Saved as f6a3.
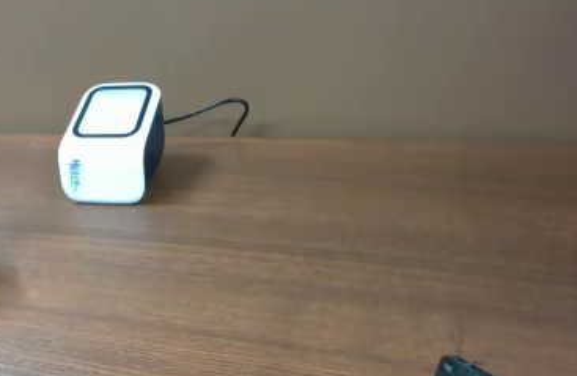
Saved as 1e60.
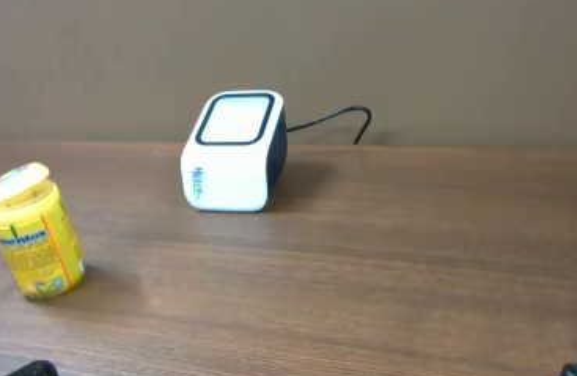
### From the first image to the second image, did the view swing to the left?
yes

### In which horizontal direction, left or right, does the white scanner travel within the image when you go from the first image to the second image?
right

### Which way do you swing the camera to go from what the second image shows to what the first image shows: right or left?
right

